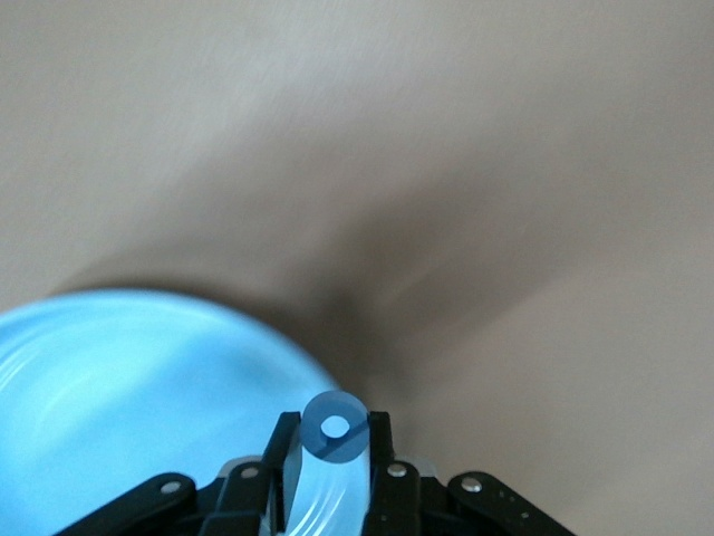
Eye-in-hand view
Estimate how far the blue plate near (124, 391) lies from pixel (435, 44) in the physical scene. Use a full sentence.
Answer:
The distance of pixel (435, 44) from the blue plate near (124, 391) is about 7.7 inches.
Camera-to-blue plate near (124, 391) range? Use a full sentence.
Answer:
From the lens, the blue plate near (124, 391) is about 7.4 inches away.
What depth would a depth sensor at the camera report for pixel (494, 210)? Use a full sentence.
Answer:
Pixel (494, 210) appears at a camera distance of 7.5 inches.
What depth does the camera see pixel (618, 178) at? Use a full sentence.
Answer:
Measured from the camera, pixel (618, 178) is 7.6 inches away.
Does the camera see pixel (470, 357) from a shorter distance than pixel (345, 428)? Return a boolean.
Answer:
false
